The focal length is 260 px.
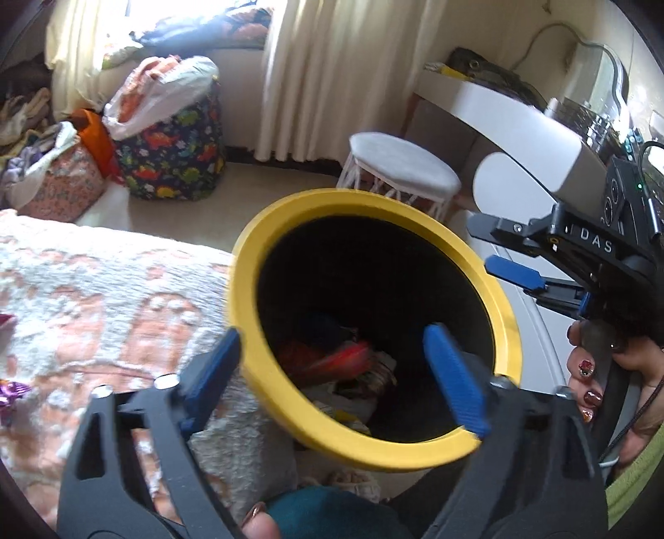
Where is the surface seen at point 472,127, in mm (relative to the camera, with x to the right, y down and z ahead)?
(431, -420, 617)

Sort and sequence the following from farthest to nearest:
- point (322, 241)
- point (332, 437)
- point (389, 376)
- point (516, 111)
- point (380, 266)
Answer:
point (516, 111) > point (389, 376) > point (380, 266) > point (322, 241) > point (332, 437)

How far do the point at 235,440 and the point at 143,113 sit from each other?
3.183 feet

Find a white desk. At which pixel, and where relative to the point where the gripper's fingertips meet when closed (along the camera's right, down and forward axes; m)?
[510,132], offset (0.436, -0.355, 0.317)

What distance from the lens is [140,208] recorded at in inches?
34.80

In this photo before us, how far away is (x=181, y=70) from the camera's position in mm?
602

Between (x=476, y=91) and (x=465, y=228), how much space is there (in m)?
0.447

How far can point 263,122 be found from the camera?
954 millimetres

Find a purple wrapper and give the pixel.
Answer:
(13, 392)

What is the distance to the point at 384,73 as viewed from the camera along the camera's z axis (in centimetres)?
82.2

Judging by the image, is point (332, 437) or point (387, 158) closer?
point (332, 437)

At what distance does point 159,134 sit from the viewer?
2.221 feet

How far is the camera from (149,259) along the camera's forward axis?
188 mm

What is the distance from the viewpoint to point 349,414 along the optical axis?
10.79 inches

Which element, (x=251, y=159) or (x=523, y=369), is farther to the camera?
(x=251, y=159)

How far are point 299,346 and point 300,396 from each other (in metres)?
0.203

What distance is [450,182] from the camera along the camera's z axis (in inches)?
24.69

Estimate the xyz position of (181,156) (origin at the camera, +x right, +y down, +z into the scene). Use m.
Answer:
(-0.572, -0.413, 0.793)

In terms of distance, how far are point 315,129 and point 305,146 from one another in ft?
0.324

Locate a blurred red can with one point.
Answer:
[338,358]
